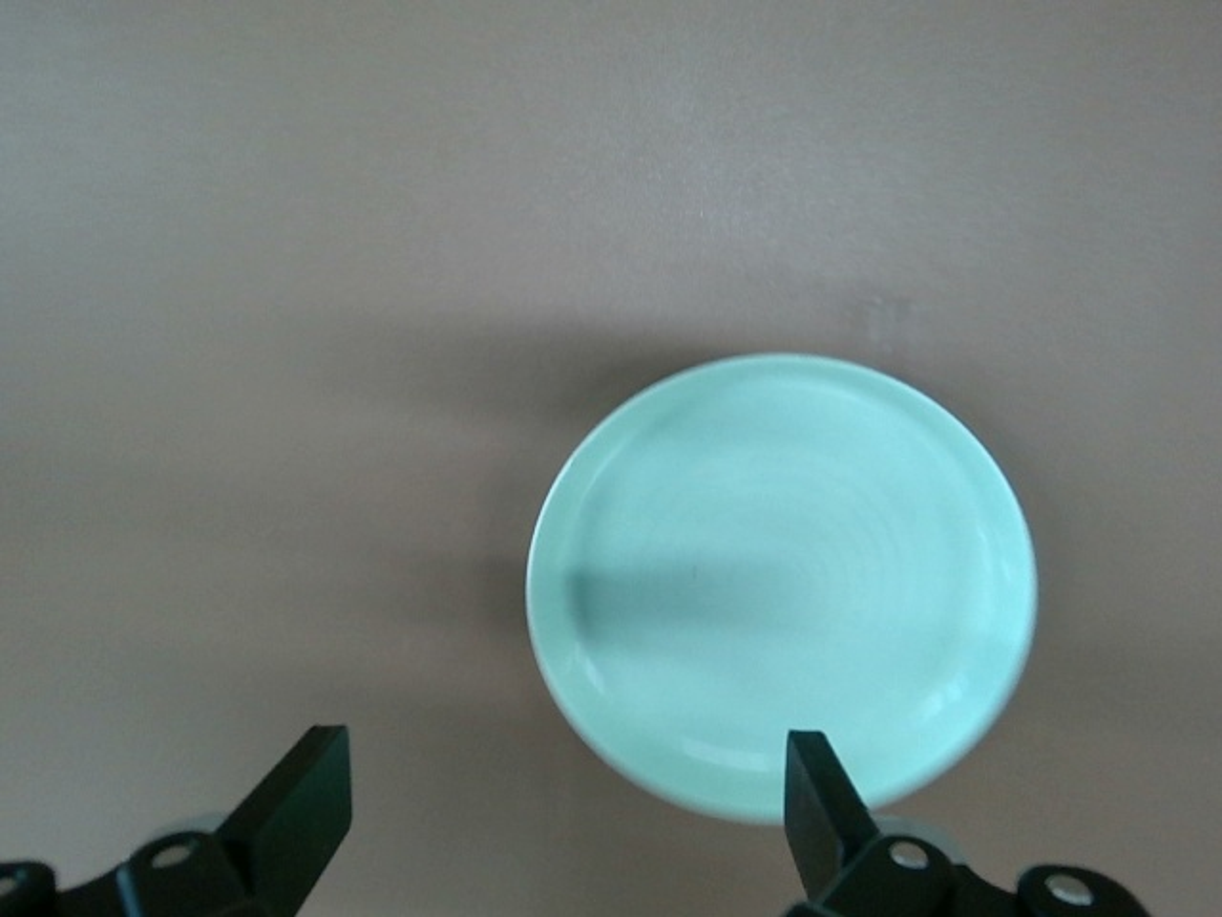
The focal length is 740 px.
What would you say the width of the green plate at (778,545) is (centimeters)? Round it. 19 cm
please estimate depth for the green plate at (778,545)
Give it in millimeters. 281 mm
